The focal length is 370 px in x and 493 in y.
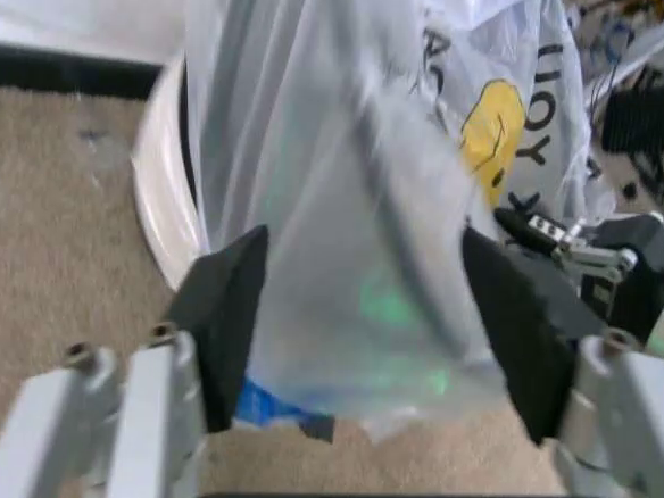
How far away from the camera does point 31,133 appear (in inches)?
17.33

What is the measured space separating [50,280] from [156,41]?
23.0cm

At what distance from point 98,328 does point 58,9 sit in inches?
9.73

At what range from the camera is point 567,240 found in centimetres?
27.1

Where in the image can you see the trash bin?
(159, 181)

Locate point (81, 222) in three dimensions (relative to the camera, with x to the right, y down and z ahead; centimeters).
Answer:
(-30.2, -2.4, 43.9)

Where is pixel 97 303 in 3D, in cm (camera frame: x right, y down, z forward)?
(-27.1, 4.7, 42.0)

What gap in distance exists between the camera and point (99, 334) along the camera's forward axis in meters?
0.410

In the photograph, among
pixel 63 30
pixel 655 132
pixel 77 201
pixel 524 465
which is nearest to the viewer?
pixel 63 30

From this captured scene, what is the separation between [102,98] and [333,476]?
1.645 feet

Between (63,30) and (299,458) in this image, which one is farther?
(299,458)

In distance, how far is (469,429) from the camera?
0.667m

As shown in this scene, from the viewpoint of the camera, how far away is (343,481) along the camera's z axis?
0.502 m

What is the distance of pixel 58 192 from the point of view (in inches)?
17.18

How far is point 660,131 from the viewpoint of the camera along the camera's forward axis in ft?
4.822

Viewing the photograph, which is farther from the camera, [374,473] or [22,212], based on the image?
[374,473]

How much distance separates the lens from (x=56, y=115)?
46.2cm

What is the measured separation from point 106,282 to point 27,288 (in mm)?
72
